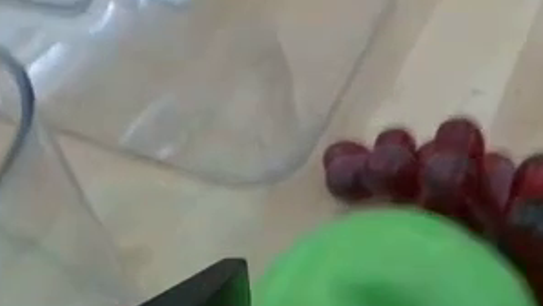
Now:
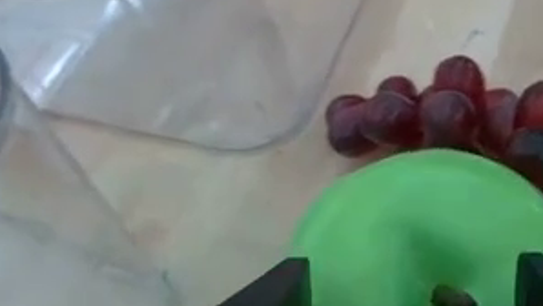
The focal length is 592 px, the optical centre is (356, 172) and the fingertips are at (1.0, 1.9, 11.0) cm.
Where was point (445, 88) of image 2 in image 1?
[447, 148]
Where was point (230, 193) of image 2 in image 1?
[221, 224]
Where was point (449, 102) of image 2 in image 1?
[450, 164]
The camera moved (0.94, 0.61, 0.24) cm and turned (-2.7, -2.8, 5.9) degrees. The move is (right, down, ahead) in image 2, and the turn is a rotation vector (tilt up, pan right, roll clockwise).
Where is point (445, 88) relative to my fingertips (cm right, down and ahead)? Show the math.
In image 1: (447, 148)
Lens distortion: small
Corrected for the turn = (447, 148) rotated by (2.7, 2.8, -5.9) degrees = (473, 109)
Parallax in x = 473 - 445 = 28 px
Pixels from centre = 473 - 356 = 117 px
Depth = (focal length × move right - pixels from centre × move ahead) / parallax = (592 × 0.94 - 117 × 0.24) / 28 = (556.48 - 28.08) / 28 = 528.4 / 28 = 18.9 cm
Right of the camera = (x - centre x) × depth / focal length = (445 - 356) × 18.9 / 592 = 2.8 cm
Down from the camera = (y - centre y) × depth / focal length = (88 - 172) × 18.9 / 592 = -2.7 cm
Offset = (right, down, depth) - fingertips = (2.8, -2.7, 18.9) - (1.0, 1.9, 11.0) = (1.8, -4.6, 7.9) cm
Would the fingertips close on that exact spot? no
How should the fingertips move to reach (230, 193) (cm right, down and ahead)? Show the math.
In image 1: (221, 224)
Lens distortion: small
Corrected for the turn = (221, 224) rotated by (2.7, 2.8, -5.9) degrees = (256, 208)
Parallax in x = 256 - 230 = 26 px
Pixels from centre = 256 - 356 = -100 px
Depth = (focal length × move right - pixels from centre × move ahead) / parallax = (592 × 0.94 - (-100) × 0.24) / 26 = (556.48 - (-24)) / 26 = 580.48 / 26 = 22.3 cm
Right of the camera = (x - centre x) × depth / focal length = (230 - 356) × 22.3 / 592 = -4.7 cm
Down from the camera = (y - centre y) × depth / focal length = (193 - 172) × 22.3 / 592 = 0.8 cm
Offset = (right, down, depth) - fingertips = (-4.7, 0.8, 22.3) - (1.0, 1.9, 11.0) = (-5.7, -1.1, 11.3) cm
Would the fingertips close on that exact spot? no
